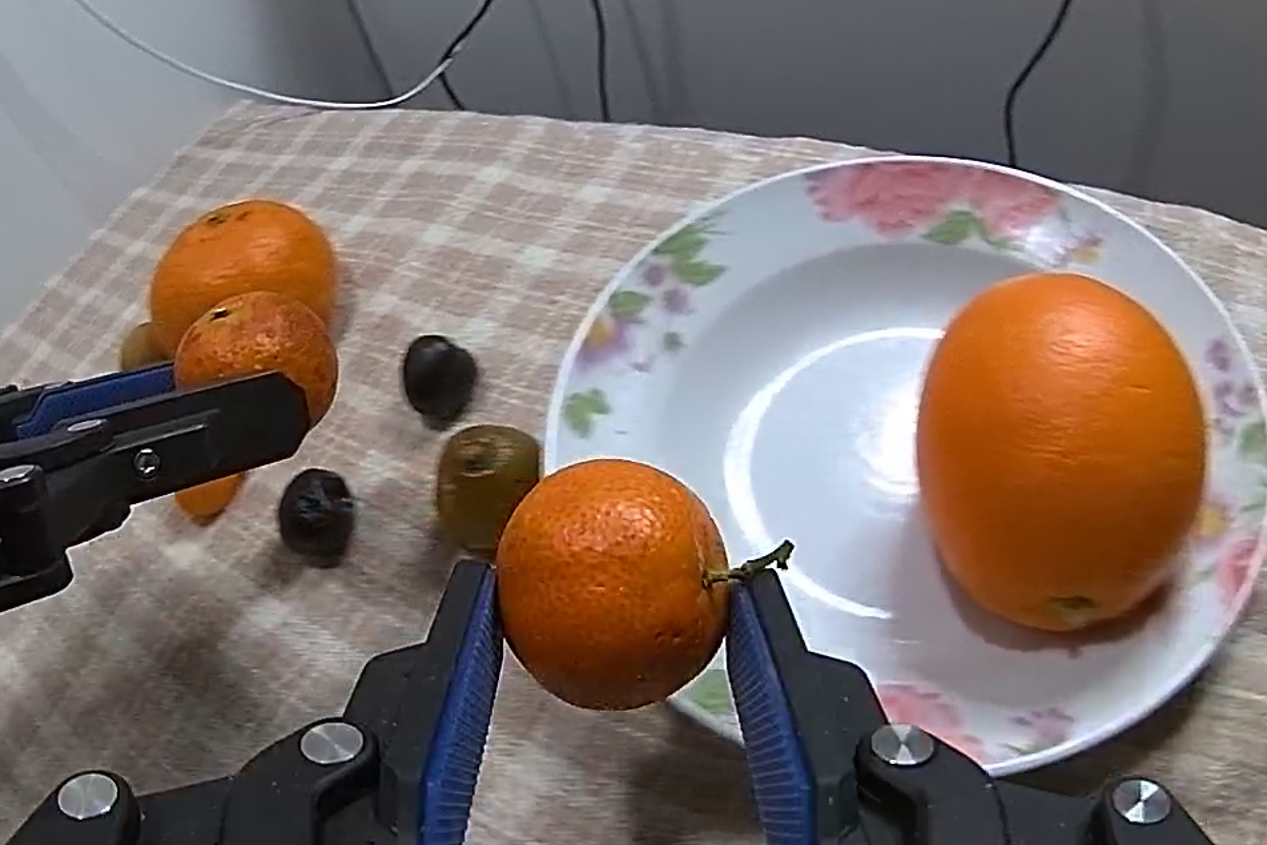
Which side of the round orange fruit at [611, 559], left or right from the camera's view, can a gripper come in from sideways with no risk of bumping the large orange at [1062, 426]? left
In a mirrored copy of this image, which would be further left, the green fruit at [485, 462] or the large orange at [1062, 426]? the large orange
